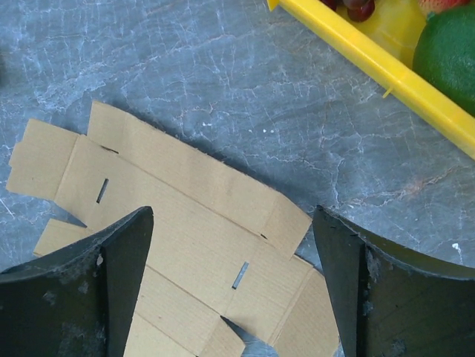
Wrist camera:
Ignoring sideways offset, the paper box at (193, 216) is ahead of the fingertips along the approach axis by 7.6 cm.
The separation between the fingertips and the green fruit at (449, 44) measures 17.6 cm.
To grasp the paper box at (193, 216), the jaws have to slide left.
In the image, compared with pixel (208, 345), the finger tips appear higher.
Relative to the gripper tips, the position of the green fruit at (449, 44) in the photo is higher.
